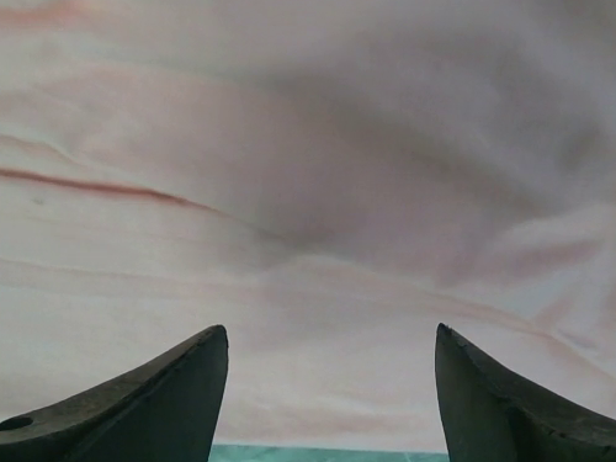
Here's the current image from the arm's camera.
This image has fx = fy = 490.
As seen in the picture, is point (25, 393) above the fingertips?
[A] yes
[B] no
[B]
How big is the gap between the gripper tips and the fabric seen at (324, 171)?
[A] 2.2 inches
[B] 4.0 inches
[A]
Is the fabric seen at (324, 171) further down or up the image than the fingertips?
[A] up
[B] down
[A]
